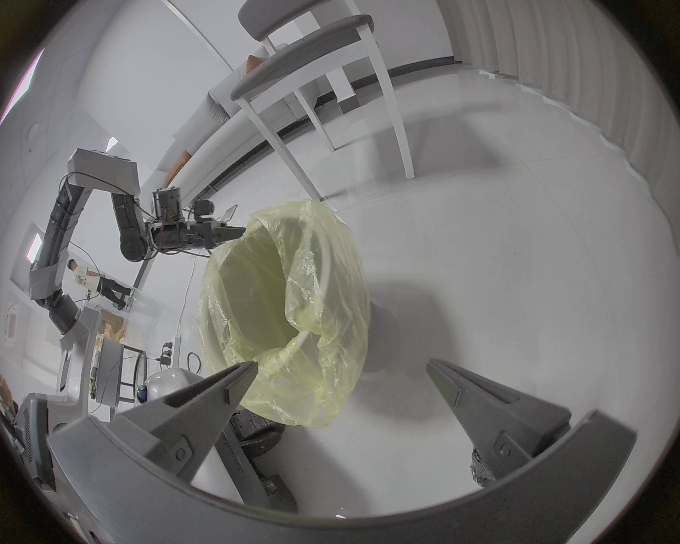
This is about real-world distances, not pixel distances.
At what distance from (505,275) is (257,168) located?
155.1 cm

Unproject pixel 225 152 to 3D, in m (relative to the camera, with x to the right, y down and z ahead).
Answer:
(-0.911, -0.957, 1.155)

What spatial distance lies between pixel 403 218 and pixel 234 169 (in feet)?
5.989

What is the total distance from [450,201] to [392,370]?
1.361 ft

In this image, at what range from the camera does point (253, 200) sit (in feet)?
3.096

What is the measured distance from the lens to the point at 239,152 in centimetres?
118.1

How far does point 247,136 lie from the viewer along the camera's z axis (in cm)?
107.6

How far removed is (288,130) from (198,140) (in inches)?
41.22

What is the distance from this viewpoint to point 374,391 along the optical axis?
0.309 metres

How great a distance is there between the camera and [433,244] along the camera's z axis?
37.7 cm

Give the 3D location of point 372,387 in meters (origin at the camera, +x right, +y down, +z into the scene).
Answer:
(0.064, 0.223, 0.314)

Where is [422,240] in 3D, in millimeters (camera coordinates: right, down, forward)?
(191, -73, 394)

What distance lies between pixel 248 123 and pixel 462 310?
1577mm

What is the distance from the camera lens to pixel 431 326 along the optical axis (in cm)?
31.5

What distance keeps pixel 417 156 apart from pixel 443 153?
0.087 m

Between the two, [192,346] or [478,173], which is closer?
[478,173]

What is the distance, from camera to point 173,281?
1.078 meters

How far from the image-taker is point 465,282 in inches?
12.38

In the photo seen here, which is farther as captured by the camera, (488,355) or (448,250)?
(448,250)

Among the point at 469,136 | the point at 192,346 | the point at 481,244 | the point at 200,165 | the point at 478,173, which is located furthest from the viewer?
the point at 200,165

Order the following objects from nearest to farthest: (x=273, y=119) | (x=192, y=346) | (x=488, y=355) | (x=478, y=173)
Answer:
(x=488, y=355)
(x=478, y=173)
(x=192, y=346)
(x=273, y=119)

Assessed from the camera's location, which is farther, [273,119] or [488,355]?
[273,119]

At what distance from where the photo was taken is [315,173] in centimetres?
75.5
